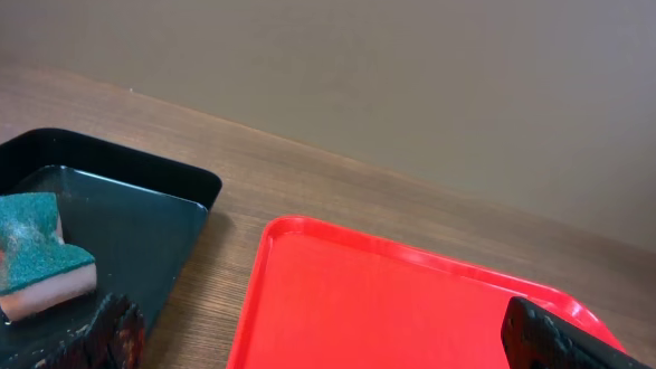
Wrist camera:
What distance separates pixel (145, 361) from the camera in metres? Roughly 0.234 m.
how far is it pixel (638, 147) to pixel (407, 366)
Report lengths in metres. I'd say 0.606 m.
Measure pixel (609, 54) to pixel (494, 178), straight line. Report lengths in metres. They're about 0.245 m apart.
Distance, pixel (145, 361) to pixel (357, 282) in metres? It comes to 0.199 m.
Taking pixel (609, 54) as the closer one, how much farther is pixel (494, 178) in metres? My estimate is 0.109 m.
What distance separates pixel (357, 282) from the camera in metres? About 0.365 m from the camera.
